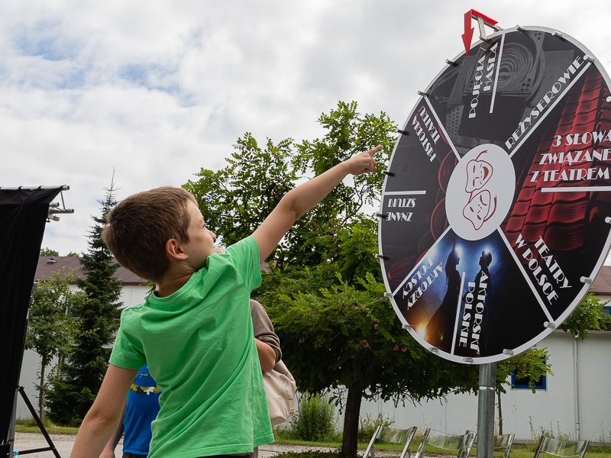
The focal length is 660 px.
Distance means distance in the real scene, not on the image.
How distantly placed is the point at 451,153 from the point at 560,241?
97cm

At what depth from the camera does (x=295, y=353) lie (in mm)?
8347

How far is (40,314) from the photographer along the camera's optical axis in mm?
21721

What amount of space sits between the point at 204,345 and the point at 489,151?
2561mm

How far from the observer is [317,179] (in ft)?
6.32

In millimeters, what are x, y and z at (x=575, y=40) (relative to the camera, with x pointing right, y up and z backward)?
(1404, 979, -3417)

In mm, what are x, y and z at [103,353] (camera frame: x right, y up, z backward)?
(-7366, -4527, -24247)

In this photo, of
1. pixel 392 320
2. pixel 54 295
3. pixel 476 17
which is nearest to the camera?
pixel 476 17

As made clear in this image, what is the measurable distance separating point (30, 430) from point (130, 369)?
17.8 m

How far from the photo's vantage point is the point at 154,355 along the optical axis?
1.66 metres

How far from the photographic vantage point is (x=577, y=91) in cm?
335

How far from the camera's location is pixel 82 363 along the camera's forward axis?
78.2 feet

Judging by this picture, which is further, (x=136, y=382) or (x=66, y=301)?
(x=66, y=301)

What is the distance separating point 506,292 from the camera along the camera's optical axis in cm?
342

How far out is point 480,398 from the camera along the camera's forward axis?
3443 millimetres

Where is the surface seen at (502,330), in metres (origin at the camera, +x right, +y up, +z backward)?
(1.02, -0.53, -3.41)

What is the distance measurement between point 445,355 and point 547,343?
16.8 metres

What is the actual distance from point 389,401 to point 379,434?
10247mm

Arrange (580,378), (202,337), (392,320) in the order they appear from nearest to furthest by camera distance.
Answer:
(202,337) < (392,320) < (580,378)

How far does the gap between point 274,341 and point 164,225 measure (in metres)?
0.69

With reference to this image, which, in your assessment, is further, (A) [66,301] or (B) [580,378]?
(A) [66,301]

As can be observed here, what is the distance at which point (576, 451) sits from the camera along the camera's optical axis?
834 centimetres

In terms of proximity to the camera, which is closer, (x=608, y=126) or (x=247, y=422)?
(x=247, y=422)
